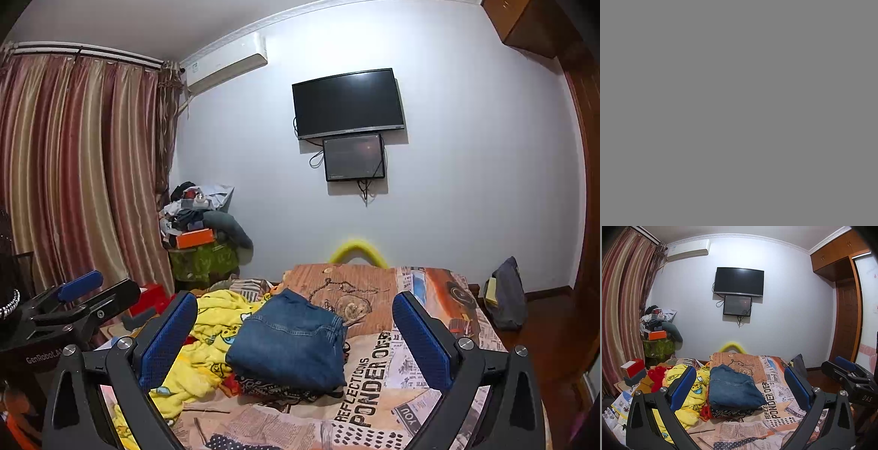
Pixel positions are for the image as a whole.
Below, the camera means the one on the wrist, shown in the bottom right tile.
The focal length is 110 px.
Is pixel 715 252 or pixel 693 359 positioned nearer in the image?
pixel 693 359

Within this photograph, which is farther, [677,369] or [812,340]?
[812,340]

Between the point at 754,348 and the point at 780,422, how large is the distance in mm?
1398

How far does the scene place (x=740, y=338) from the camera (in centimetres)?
165.7

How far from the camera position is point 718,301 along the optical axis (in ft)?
5.03

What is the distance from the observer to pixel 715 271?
4.686 ft

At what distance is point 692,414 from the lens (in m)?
0.34

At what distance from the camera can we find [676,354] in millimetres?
1667

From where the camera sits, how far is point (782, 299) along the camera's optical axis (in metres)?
1.55

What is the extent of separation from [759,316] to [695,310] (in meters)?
1.02

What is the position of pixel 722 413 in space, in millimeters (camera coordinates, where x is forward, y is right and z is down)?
(369, -77, 333)

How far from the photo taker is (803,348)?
1.74 metres

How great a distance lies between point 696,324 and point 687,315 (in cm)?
22.3

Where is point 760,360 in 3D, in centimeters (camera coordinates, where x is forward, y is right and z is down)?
(94.0, 18.9, 21.4)

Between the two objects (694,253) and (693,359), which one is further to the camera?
(694,253)

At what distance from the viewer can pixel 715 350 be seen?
1679 millimetres

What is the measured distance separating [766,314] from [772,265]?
34.15 inches
